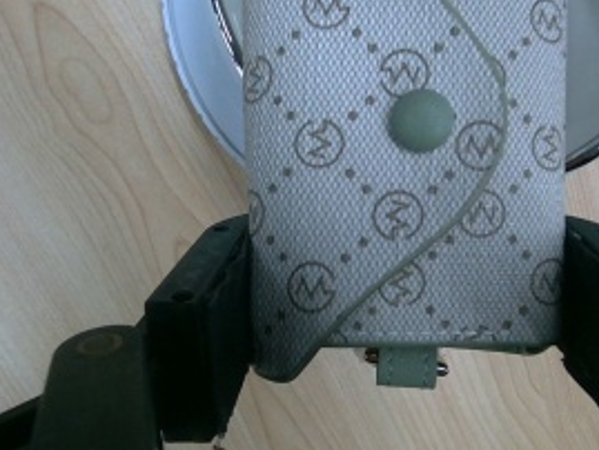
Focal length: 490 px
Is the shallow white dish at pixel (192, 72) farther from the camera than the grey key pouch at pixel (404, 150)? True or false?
True.

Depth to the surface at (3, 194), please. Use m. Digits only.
0.191

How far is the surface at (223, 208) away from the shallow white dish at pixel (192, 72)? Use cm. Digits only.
5.5

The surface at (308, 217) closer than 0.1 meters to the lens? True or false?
True.

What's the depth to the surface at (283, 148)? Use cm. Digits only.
8.2

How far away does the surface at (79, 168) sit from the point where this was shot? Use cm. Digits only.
19.4

